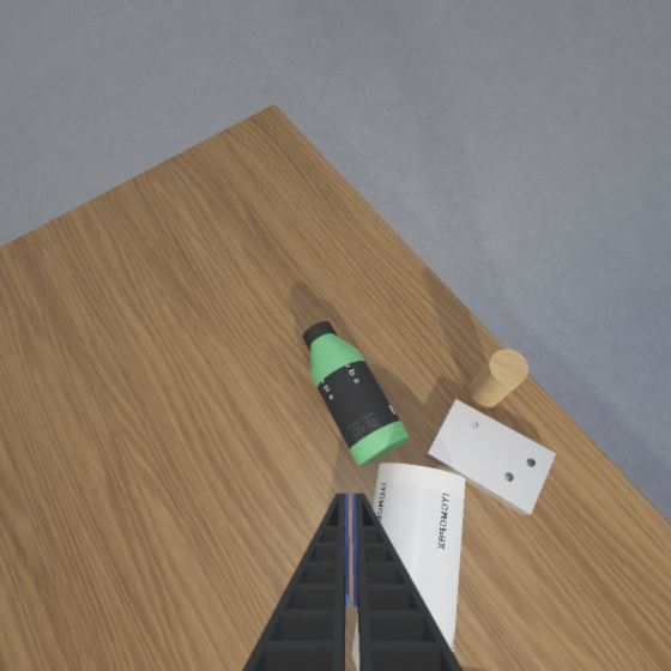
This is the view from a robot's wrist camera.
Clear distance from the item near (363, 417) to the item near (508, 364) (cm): 7
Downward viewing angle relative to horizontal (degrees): 66
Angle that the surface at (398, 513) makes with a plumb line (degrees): 61
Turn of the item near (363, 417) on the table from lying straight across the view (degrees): 62
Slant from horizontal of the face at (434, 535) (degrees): 17
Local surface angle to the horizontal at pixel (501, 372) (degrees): 1
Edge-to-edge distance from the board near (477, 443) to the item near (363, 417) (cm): 2
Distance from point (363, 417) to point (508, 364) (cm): 12
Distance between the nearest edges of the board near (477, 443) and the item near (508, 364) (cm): 1
